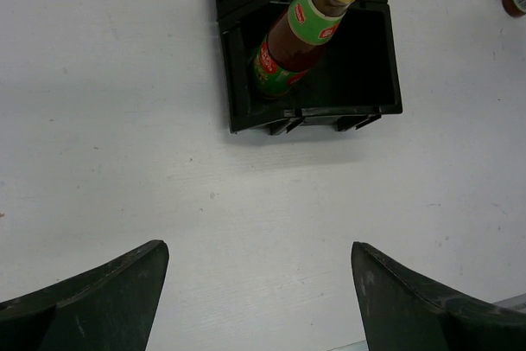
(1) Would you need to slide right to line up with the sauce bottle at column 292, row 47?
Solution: Yes.
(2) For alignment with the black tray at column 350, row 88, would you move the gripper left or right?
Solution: right
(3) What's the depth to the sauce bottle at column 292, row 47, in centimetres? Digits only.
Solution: 28.7
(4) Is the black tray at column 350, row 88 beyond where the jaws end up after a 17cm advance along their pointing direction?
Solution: Yes.
